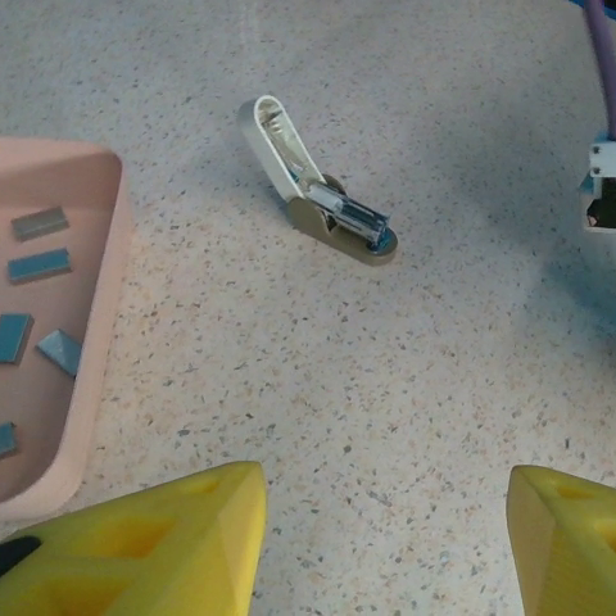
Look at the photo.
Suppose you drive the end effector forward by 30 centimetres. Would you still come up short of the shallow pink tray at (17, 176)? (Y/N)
N

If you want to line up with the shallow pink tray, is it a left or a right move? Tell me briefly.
Left, no doubt.

